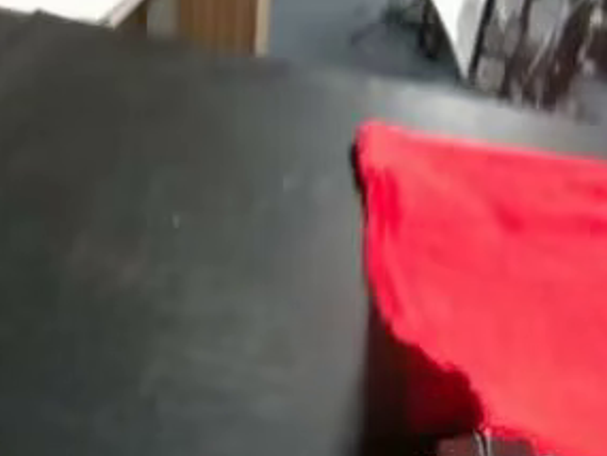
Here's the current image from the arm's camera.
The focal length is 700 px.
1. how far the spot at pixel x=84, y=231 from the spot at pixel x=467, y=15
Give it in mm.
3141 mm
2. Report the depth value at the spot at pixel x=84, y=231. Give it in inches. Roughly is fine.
16 in
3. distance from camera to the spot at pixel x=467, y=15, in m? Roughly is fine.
3.25 m
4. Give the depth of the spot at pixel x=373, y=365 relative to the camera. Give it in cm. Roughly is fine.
33 cm
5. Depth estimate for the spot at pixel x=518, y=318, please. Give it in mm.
376 mm
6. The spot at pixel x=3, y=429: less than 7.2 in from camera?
no
